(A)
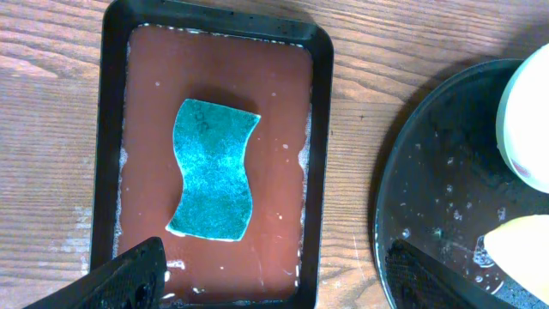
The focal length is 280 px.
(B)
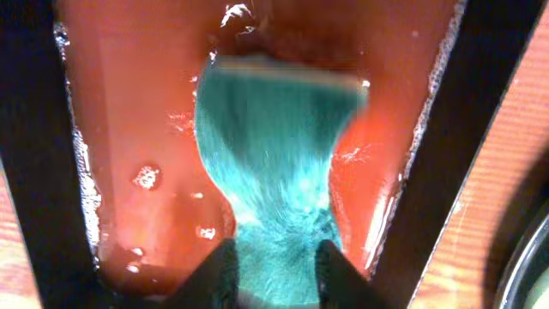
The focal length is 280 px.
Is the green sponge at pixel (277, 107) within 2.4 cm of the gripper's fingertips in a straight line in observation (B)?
no
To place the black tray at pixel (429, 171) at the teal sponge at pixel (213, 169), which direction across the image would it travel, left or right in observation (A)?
left
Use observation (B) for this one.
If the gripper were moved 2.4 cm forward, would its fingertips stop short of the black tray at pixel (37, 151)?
yes
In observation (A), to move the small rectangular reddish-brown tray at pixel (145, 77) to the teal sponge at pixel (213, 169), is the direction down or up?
down
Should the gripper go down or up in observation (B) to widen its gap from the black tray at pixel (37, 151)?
down
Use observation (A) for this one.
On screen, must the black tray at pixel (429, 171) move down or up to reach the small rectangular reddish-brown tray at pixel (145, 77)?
up
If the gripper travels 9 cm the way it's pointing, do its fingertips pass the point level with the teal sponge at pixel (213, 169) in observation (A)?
no
